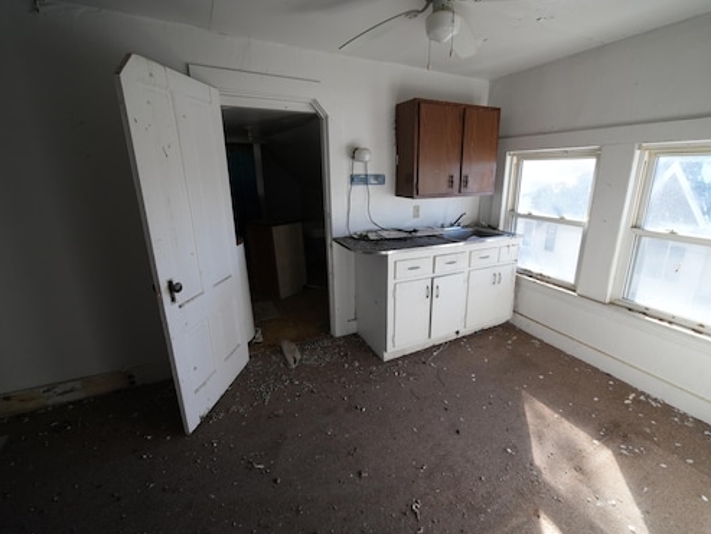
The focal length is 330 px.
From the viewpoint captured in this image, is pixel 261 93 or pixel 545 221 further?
pixel 545 221

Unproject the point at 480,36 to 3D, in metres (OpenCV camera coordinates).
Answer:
(0.83, -1.50, 2.06)

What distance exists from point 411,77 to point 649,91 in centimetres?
169

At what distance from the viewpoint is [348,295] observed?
117 inches

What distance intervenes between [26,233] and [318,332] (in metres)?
2.00

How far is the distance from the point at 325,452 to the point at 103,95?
2366 mm

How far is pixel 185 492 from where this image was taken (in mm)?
1703

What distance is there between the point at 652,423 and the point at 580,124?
2082mm

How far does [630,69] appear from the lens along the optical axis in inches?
78.8

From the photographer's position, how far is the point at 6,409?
7.36 feet

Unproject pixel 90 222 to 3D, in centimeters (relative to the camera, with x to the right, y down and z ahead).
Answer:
(-158, -27, 218)

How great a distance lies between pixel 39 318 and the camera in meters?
2.21

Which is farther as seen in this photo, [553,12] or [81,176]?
[81,176]

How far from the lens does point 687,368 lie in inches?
75.7

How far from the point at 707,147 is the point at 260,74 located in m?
2.86

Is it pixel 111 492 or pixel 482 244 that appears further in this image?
pixel 482 244

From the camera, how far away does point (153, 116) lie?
69.2 inches

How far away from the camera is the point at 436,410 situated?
2.11 meters

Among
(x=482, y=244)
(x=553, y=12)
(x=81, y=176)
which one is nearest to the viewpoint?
(x=553, y=12)

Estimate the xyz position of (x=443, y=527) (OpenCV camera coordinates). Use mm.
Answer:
(395, 1125, 1453)

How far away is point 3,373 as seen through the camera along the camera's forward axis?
220cm

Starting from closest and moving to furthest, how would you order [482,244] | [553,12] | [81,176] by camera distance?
[553,12]
[81,176]
[482,244]

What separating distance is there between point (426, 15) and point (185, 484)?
2739 millimetres
